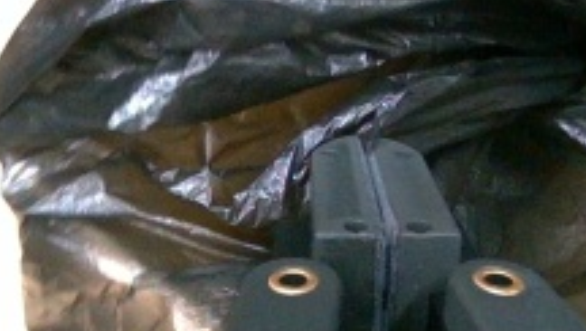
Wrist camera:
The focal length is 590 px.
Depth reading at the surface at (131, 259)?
The surface at (131, 259) is at a depth of 133mm.
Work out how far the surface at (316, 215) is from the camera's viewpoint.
Judging by eye, the surface at (316, 215) is 86mm from the camera.
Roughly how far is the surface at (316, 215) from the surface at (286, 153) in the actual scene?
The surface at (316, 215) and the surface at (286, 153) are 60mm apart.
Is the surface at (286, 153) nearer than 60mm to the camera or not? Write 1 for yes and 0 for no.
0
